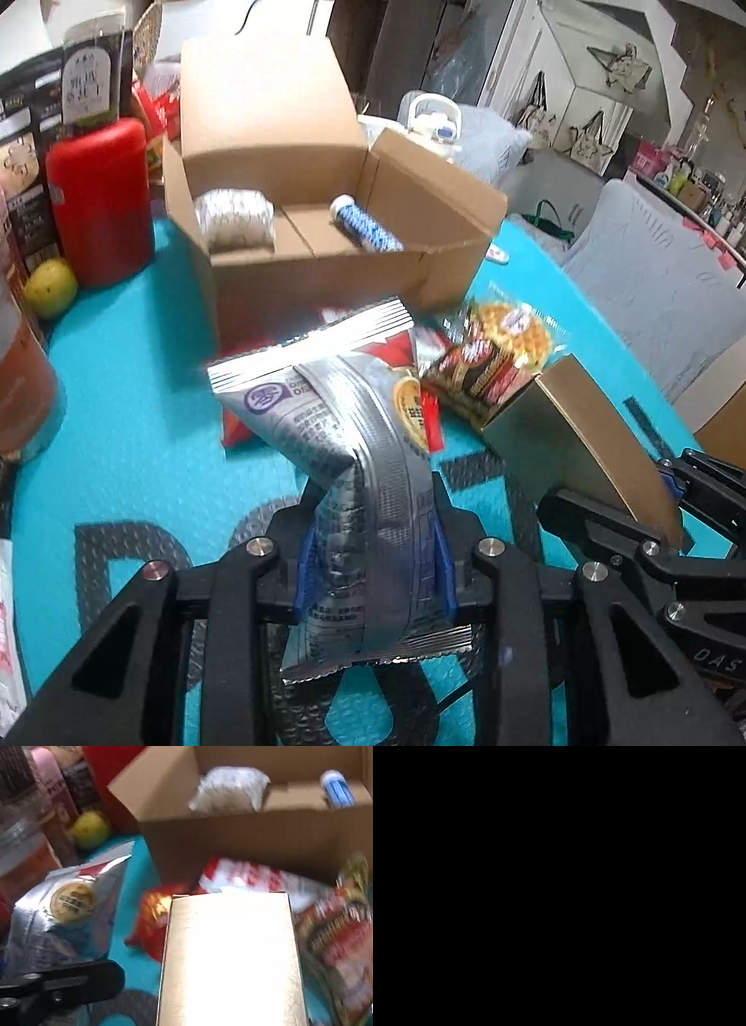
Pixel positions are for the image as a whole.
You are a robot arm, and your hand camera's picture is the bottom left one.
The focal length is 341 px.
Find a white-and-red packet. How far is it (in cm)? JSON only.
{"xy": [262, 879], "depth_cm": 25.4}
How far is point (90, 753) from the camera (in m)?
0.355
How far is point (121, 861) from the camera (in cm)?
15.3
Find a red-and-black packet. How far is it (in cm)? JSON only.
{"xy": [356, 957], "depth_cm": 18.2}
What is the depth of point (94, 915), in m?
0.147
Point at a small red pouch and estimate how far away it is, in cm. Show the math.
Position in the image: (152, 918)
Endpoints: (143, 949), (167, 885)
Size in pixels = √((167 − 143)² + (949 − 885)²) = 68 px
Actual size ≈ 5.8 cm
Distance = focal length × actual size ÷ size in pixels = 341 × 5.8 ÷ 68 = 29.1 cm
